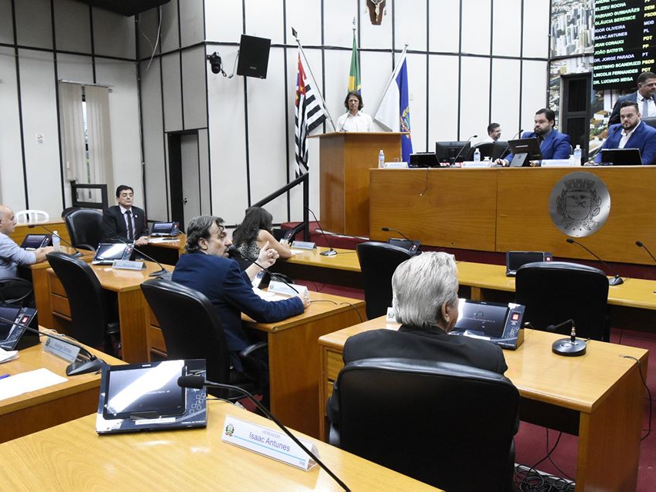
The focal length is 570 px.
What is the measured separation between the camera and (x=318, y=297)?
3.28m

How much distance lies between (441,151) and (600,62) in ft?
13.9

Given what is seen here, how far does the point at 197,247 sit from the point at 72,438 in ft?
4.97

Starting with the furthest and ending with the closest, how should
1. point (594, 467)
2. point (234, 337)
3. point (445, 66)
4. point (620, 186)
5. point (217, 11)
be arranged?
point (445, 66) > point (217, 11) > point (620, 186) > point (234, 337) > point (594, 467)

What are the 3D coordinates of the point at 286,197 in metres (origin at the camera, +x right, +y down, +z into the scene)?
(-0.62, -0.72, 8.52)

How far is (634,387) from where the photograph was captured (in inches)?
80.9

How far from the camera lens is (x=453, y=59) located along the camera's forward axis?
9.51m

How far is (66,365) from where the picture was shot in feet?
7.12

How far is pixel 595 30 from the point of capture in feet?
28.5

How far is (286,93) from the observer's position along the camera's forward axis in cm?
847

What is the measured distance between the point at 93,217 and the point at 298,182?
233 cm

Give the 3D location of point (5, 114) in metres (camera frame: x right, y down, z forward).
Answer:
(-4.61, -1.88, 8.03)

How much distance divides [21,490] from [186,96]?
780 cm

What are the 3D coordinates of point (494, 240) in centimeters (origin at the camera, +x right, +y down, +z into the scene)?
(135, -5, 466)

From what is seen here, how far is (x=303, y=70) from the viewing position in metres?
8.13

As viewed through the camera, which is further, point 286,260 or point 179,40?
point 179,40

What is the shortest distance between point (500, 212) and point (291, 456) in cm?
362

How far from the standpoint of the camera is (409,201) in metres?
5.18

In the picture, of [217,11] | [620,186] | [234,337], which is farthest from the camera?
[217,11]

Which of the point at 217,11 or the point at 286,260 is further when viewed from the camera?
the point at 217,11

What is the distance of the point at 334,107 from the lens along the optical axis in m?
8.74

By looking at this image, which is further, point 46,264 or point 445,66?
point 445,66

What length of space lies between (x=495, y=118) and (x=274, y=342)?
8325 mm
